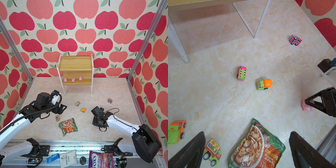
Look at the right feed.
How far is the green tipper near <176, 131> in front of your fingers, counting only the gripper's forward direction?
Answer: Around 0.090 m.
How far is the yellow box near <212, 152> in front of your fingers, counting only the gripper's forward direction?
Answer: Around 0.070 m.
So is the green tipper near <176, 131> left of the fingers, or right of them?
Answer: Left.
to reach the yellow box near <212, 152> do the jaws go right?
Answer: No.
